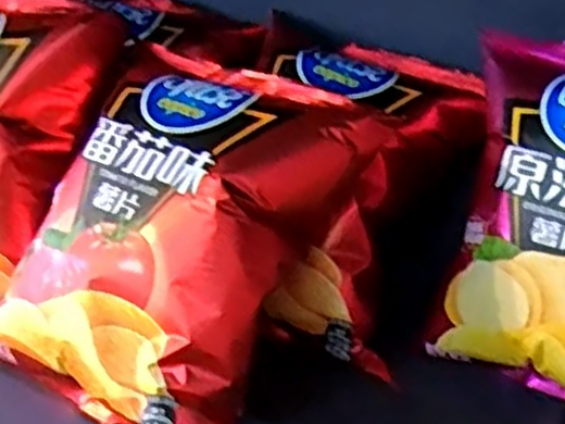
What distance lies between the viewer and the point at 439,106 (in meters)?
0.444

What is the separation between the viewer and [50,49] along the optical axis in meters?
0.440

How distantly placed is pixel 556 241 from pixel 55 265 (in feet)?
0.766

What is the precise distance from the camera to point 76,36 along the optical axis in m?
0.442

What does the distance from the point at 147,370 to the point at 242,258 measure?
0.062m

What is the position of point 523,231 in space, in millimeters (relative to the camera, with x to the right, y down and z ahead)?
(116, 9, 389)

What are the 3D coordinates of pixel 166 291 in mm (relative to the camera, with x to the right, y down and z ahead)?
(-49, 34, 359)

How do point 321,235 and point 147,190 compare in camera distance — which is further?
point 321,235

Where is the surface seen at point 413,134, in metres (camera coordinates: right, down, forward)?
(0.070, -0.042, 0.441)

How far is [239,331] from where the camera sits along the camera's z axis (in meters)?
0.361

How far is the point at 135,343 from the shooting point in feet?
1.193

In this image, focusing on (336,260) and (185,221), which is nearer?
(185,221)

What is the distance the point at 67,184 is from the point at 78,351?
0.083m

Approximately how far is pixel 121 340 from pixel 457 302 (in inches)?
6.71

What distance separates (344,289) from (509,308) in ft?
0.280

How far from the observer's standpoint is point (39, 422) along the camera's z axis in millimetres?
412

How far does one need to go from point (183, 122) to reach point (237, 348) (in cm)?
10.8

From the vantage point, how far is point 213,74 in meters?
0.446

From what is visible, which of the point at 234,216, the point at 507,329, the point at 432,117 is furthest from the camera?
the point at 432,117

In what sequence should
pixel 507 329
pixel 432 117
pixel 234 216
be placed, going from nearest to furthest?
1. pixel 234 216
2. pixel 507 329
3. pixel 432 117

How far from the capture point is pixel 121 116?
407 mm

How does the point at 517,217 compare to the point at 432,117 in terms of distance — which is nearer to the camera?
the point at 517,217

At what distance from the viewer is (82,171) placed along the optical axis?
40.6 centimetres
